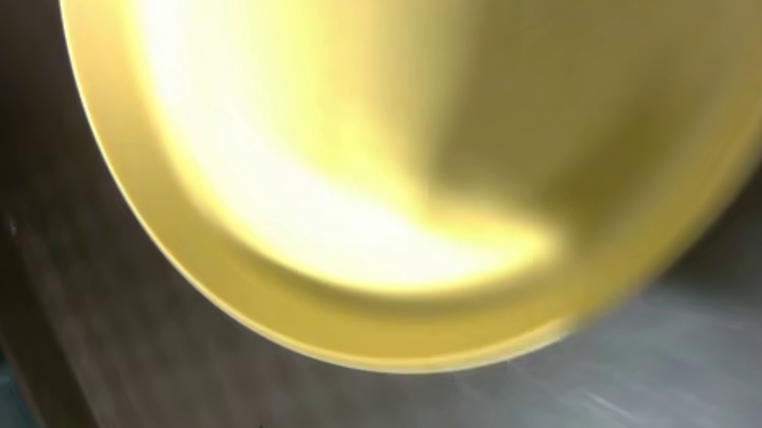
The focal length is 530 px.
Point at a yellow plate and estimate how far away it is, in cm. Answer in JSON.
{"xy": [422, 165], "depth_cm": 14.3}
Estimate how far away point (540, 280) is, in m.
0.131
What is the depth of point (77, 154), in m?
0.193
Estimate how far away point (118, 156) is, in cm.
16.0
